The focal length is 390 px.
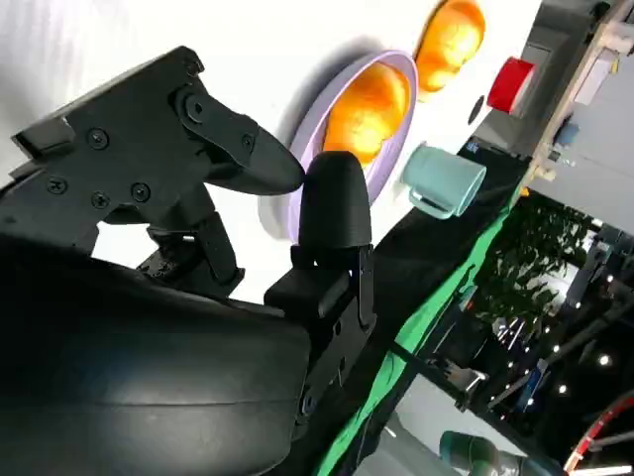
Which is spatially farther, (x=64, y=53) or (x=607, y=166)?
(x=607, y=166)

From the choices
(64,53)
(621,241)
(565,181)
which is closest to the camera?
(64,53)

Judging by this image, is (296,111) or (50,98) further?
(296,111)

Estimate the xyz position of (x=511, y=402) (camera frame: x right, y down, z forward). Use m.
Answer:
(2.504, 2.070, 4.960)

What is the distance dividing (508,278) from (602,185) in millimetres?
1786

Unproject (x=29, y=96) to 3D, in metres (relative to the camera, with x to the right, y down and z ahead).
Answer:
(-0.113, -0.057, 0.151)

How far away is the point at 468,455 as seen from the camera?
47.59 inches

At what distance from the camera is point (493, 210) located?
3.516 feet

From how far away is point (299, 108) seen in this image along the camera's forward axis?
0.956 ft

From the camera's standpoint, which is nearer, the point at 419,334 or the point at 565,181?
the point at 419,334

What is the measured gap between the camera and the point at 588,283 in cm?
448.3

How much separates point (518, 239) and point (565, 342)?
77.10 inches

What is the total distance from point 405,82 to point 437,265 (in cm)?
75.2

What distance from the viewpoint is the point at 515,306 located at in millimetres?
3940

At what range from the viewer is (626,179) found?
214.9 centimetres

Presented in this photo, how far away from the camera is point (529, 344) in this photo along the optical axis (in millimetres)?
4595

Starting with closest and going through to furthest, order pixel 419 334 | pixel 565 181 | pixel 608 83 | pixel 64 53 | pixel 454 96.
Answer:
1. pixel 64 53
2. pixel 454 96
3. pixel 419 334
4. pixel 608 83
5. pixel 565 181

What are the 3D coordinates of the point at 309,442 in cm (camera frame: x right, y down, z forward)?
(-1.6, 41.7, 80.0)

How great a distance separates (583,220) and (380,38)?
4.355 metres

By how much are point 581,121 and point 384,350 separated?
6.306ft

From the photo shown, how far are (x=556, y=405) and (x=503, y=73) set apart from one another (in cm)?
532.8

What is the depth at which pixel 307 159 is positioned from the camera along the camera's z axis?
0.324 meters

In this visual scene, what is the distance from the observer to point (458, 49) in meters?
0.387
